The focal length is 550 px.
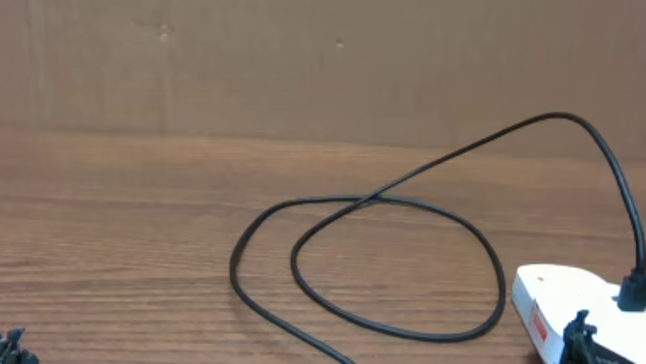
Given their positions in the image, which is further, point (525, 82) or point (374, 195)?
point (525, 82)

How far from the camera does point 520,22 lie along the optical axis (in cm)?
58.0

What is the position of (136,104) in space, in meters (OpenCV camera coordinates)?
(-0.217, -0.090, 0.622)

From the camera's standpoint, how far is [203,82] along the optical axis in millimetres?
610

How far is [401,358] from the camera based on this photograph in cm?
35.0

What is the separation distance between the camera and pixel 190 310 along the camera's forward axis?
37.2 centimetres

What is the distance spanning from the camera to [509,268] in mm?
443

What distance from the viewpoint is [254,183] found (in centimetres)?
53.8

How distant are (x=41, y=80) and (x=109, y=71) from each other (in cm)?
8.3

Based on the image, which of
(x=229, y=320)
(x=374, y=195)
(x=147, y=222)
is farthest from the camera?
(x=374, y=195)

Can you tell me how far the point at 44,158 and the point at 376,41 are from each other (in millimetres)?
373

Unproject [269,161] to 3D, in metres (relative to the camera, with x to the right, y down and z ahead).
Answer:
(-0.058, -0.022, 0.583)

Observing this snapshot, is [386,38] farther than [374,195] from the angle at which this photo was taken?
Yes

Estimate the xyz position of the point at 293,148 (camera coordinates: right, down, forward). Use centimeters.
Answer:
(-3.4, -3.8, 61.7)

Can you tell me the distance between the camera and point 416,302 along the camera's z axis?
39.9 cm

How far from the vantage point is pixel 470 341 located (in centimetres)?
36.8

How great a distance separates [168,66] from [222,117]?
8.3 centimetres

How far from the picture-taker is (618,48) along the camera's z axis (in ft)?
1.939

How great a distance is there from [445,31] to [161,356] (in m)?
0.431

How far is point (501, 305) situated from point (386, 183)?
18.9cm

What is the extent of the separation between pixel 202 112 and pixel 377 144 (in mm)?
207

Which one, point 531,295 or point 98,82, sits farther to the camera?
point 98,82

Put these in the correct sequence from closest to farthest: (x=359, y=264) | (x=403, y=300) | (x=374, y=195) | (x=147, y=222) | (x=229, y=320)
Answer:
(x=229, y=320) < (x=403, y=300) < (x=359, y=264) < (x=147, y=222) < (x=374, y=195)
